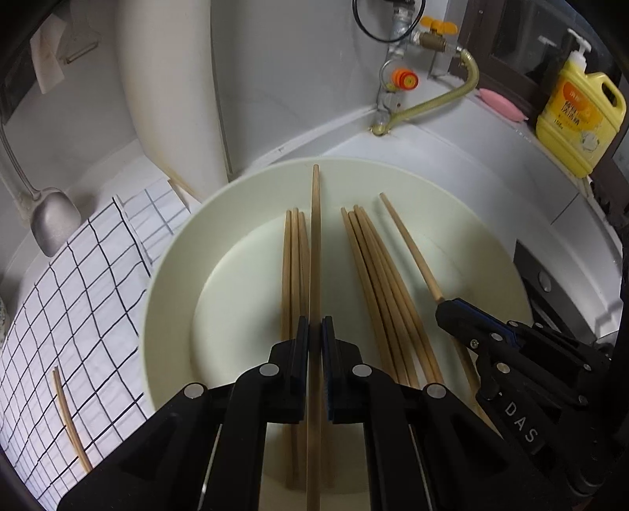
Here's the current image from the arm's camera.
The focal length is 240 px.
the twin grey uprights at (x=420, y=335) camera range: Twin grey uprights not visible
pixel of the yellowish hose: (x=444, y=98)
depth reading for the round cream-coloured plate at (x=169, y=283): 146mm
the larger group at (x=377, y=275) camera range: 203mm
